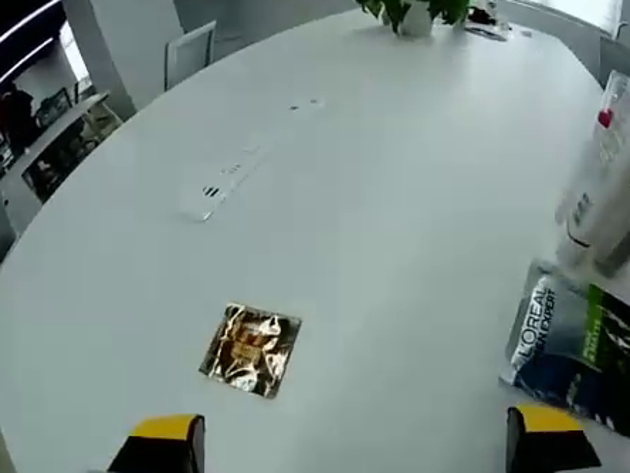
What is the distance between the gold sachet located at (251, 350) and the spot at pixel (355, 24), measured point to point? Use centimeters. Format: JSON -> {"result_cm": 117.7}
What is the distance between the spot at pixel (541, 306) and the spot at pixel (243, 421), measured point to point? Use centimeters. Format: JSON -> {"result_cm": 23.9}
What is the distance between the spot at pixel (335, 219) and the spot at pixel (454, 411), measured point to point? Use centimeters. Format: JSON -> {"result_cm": 19.0}
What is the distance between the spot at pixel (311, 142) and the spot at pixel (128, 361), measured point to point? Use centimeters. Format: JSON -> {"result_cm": 32.1}
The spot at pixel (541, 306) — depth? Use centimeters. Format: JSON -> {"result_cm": 17.8}
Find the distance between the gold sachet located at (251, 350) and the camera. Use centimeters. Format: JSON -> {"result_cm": 20.9}
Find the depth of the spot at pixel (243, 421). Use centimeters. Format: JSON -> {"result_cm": 17.4}
